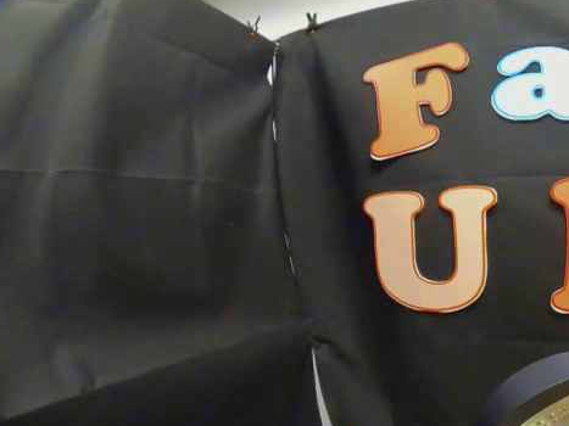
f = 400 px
Work out how far the spot at 213,146 is from the camera's viewpoint. Give it in meters. Answer: about 0.910 m
Estimate how far from the lens the spot at 503,302 is. Give it in meters. Answer: about 0.657 m
I want to know how far the spot at 374,335 is from the camera. Give it in meters. Answer: about 0.905 m
Let me know the depth of the spot at 267,181. Give it in meters. Answer: about 1.032 m
